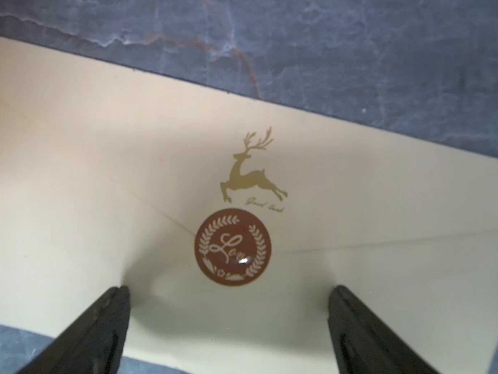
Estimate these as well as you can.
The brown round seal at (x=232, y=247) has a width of 3.0 centimeters.
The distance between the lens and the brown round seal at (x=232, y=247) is 9.6 centimeters.
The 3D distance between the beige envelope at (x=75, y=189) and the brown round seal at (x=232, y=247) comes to 6.6 centimeters.
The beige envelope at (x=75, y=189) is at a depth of 9.6 centimeters.
